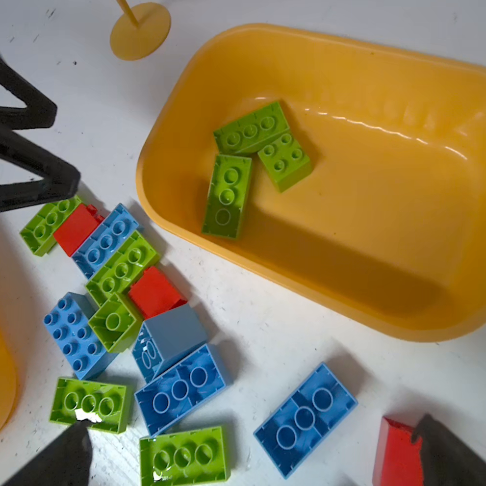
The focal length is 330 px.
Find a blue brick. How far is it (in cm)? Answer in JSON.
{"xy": [321, 402], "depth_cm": 21.7}
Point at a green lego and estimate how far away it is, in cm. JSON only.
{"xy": [181, 459], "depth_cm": 23.5}
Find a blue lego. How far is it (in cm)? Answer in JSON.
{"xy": [171, 336], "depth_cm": 23.9}
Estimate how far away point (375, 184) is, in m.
0.261
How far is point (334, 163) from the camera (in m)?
0.273
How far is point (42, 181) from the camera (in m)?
0.156
